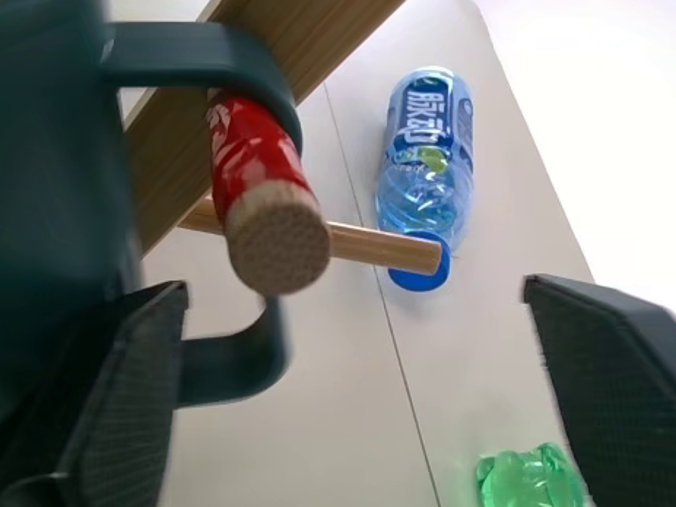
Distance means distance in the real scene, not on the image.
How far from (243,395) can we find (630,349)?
0.257 feet

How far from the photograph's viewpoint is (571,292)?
88 mm

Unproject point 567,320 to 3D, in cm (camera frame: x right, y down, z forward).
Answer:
(3.4, 1.0, 8.8)

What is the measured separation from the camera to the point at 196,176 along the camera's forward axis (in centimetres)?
13.2

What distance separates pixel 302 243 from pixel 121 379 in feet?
0.09

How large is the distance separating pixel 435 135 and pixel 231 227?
368mm

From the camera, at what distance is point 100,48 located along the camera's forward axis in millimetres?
73

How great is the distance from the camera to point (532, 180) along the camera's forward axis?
2.302ft

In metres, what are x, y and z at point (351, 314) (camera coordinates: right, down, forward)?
(0.008, 0.039, 0.371)

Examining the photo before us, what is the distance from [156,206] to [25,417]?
0.280 ft

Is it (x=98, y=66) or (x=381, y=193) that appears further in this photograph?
(x=381, y=193)

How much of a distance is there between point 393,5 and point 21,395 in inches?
3.37

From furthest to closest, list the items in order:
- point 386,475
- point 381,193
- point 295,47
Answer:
point 381,193
point 386,475
point 295,47

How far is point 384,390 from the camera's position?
35.8cm

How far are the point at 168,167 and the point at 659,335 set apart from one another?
0.10 metres

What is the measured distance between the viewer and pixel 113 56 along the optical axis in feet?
0.25

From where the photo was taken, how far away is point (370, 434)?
13.18 inches

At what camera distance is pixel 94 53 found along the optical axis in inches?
2.83

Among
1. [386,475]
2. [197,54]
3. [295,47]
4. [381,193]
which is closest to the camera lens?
[197,54]

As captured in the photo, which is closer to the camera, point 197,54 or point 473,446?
point 197,54

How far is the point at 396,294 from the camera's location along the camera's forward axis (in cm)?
41.0

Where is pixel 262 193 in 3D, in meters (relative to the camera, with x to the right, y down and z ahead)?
(-0.009, -0.007, 0.070)

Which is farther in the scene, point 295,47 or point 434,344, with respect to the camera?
point 434,344
